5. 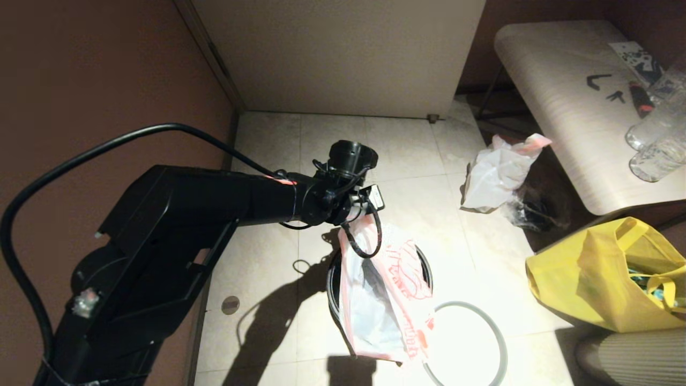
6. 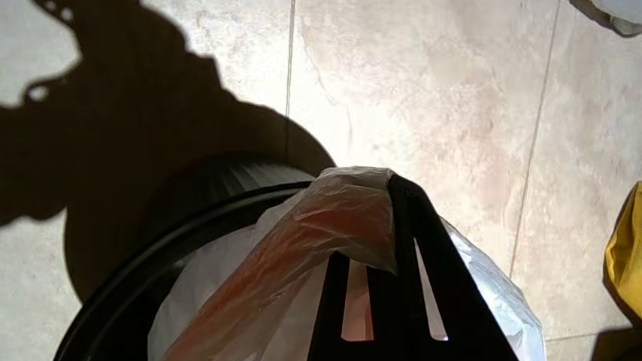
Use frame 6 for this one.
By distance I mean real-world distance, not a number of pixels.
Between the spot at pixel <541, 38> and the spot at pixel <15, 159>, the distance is 54 cm.
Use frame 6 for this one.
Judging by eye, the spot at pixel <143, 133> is 45 cm from the camera.
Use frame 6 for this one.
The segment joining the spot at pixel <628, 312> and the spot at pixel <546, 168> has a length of 30 cm.
